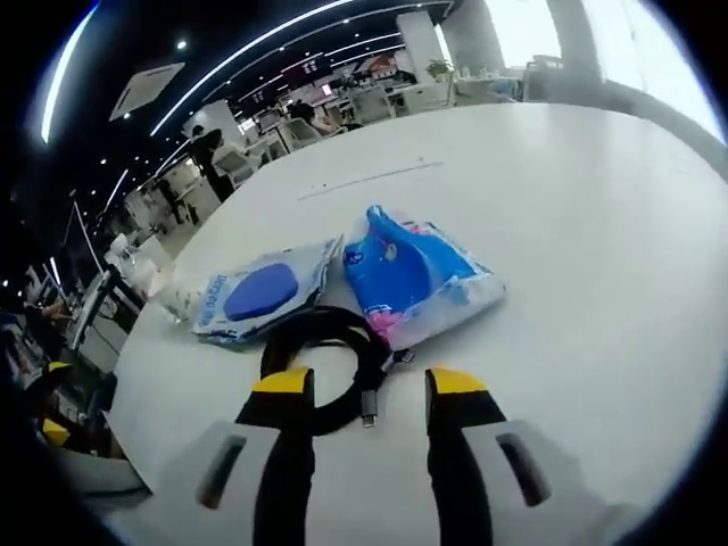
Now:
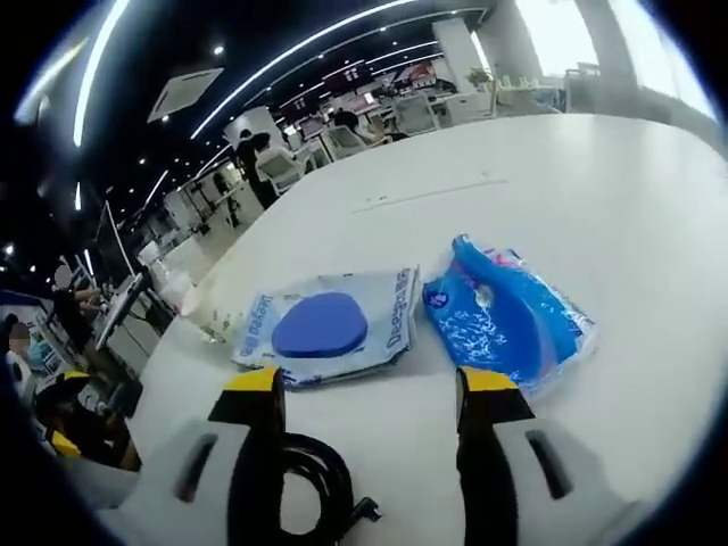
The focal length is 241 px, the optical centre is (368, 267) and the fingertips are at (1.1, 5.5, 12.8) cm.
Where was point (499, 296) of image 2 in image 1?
[401, 250]
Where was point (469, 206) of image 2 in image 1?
[399, 186]
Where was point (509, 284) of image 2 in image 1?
[409, 240]
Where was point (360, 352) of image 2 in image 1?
[288, 304]
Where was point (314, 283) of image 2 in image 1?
[260, 260]
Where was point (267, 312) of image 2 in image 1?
[221, 288]
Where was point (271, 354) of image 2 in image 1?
[223, 320]
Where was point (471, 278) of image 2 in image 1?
[382, 239]
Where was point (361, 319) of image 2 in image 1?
[293, 281]
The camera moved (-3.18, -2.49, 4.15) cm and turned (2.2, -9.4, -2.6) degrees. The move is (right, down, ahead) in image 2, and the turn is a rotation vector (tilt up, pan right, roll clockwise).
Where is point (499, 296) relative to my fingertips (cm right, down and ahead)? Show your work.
Match in image 1: (401, 250)
Lens distortion: too large to triangulate
Estimated depth ~ 14.7 cm
Right of the camera ~ 9.0 cm
Down from the camera ~ 2.0 cm
Offset = (right, down, depth) - fingertips = (9.0, 2.0, 14.7) - (1.1, 5.5, 12.8) = (7.9, -3.5, 1.9) cm
Between the fingers? no
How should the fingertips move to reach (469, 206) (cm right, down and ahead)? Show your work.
Match in image 1: (399, 186)
Lens distortion: too large to triangulate
Estimated depth ~ 31.2 cm
Right of the camera ~ 14.3 cm
Down from the camera ~ -8.7 cm
Offset = (right, down, depth) - fingertips = (14.3, -8.7, 31.2) - (1.1, 5.5, 12.8) = (13.2, -14.2, 18.4) cm
Between the fingers? no
